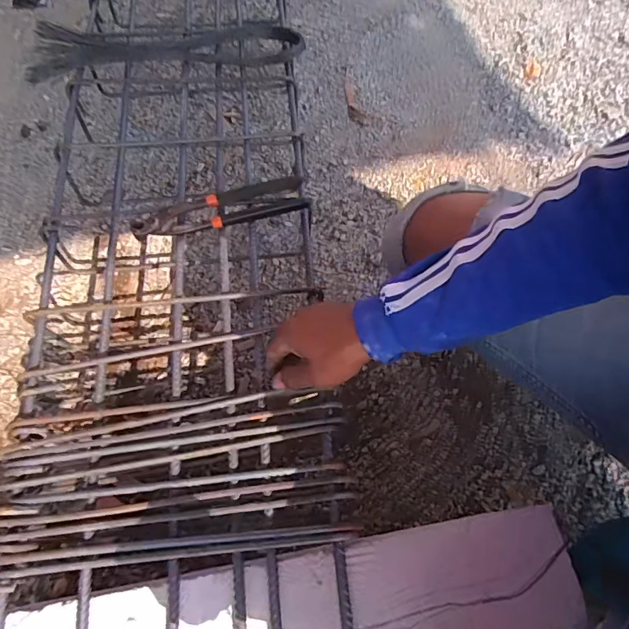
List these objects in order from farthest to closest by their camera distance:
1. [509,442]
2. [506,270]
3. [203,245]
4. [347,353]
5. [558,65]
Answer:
[558,65]
[203,245]
[509,442]
[347,353]
[506,270]

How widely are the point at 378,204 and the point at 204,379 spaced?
43.5 centimetres

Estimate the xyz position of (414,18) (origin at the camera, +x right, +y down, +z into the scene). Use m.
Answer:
(0.230, -0.681, 1.052)

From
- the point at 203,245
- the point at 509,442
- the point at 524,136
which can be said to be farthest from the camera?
the point at 524,136

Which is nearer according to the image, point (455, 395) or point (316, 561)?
point (316, 561)

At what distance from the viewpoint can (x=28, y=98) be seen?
0.938 metres

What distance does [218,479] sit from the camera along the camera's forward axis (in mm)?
444

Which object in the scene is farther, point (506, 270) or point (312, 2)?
point (312, 2)

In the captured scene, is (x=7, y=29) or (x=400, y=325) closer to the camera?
(x=400, y=325)

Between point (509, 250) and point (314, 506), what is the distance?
288 mm

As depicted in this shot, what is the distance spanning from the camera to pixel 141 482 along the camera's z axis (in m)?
0.445

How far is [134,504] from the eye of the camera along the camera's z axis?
1.431ft

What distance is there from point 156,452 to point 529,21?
48.17 inches

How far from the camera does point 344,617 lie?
39.7 centimetres

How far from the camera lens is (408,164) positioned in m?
0.876

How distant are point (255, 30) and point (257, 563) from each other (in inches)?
29.84

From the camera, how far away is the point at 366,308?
40.0 centimetres

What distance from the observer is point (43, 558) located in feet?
1.364

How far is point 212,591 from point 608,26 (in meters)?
1.387

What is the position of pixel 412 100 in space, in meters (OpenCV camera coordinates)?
(0.203, -0.443, 0.948)

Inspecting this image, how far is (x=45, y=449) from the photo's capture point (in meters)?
0.456

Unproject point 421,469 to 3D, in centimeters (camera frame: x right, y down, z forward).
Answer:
(15.3, 22.0, 65.2)

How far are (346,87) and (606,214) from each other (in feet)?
2.521
